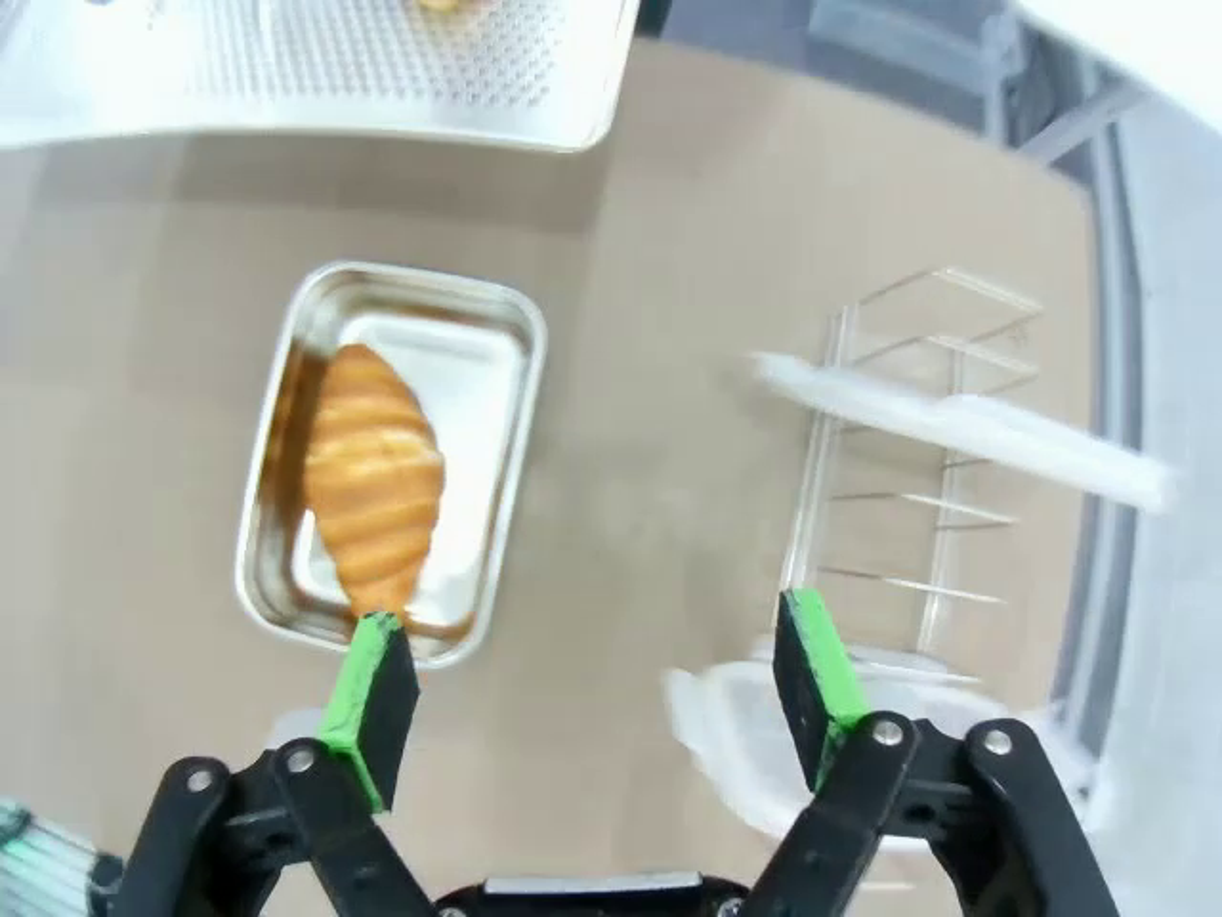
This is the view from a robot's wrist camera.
<question>How far does the container at 464,339 sit from the ridged croissant roll at 375,467?</question>
<answer>0.090m</answer>
<question>How long would the ridged croissant roll at 375,467 be if I held it up to a ruler?</question>
<answer>0.126m</answer>
<question>The ridged croissant roll at 375,467 is how far from the camera?</question>
<answer>0.321m</answer>
<question>Camera distance of the container at 464,339?</question>
<answer>0.367m</answer>
